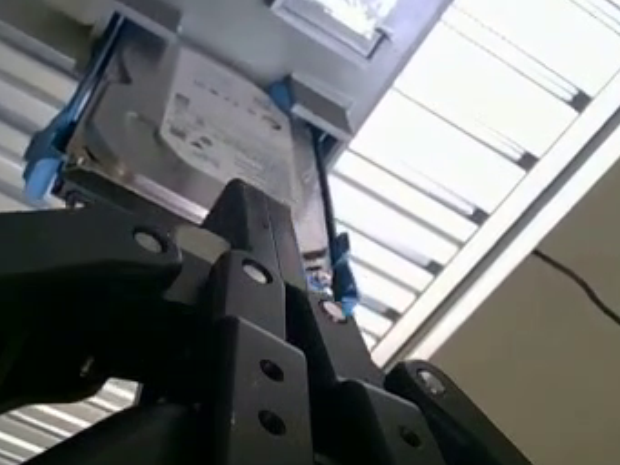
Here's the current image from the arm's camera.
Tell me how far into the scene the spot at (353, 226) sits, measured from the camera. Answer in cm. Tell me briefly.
Maybe 41.4 centimetres.

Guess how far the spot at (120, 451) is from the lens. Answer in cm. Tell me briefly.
Its depth is about 7.6 centimetres.

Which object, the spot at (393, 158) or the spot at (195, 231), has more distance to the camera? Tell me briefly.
Farther: the spot at (393, 158)

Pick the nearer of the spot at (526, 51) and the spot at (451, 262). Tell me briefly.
Going with the spot at (526, 51).

